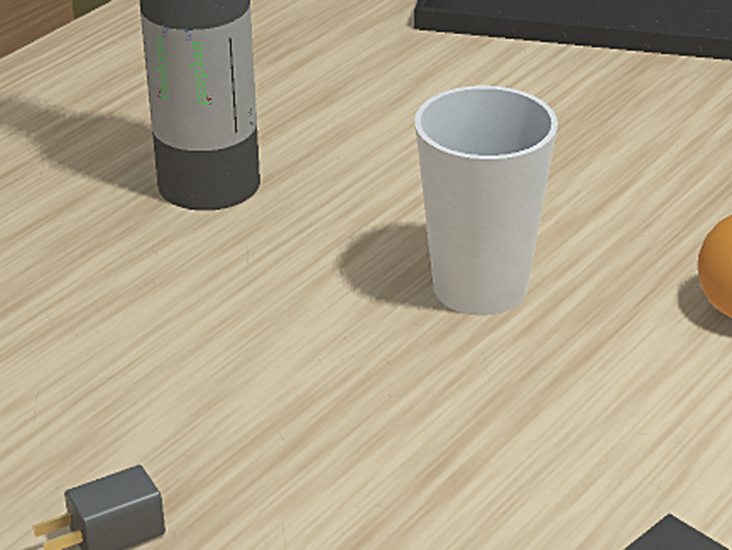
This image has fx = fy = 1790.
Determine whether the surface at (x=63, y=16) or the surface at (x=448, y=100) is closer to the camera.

The surface at (x=448, y=100)

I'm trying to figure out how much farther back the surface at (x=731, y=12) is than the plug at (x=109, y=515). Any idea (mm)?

Roughly 429 mm

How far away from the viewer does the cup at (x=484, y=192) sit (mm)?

Roughly 890 mm

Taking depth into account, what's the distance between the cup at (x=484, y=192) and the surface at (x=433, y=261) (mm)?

Roughly 68 mm

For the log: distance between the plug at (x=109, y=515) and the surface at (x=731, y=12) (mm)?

Roughly 628 mm

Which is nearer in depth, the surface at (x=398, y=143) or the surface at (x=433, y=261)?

The surface at (x=433, y=261)

